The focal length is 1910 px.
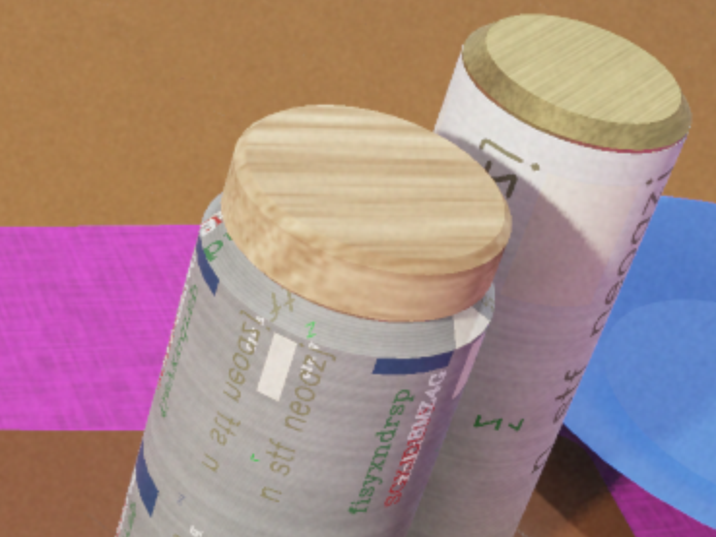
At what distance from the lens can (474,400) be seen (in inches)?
17.36

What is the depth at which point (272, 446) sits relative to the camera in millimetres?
372

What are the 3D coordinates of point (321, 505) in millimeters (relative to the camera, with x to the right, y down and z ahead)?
(-7, 47, 379)

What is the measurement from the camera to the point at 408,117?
81.97 inches

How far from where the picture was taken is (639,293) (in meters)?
0.598

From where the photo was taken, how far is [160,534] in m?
0.398

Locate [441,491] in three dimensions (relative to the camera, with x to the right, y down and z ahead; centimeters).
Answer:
(2.0, 5.3, 45.7)

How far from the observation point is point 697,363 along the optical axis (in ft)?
1.898

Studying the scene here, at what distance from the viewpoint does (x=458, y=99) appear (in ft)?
1.370

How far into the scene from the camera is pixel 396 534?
400mm
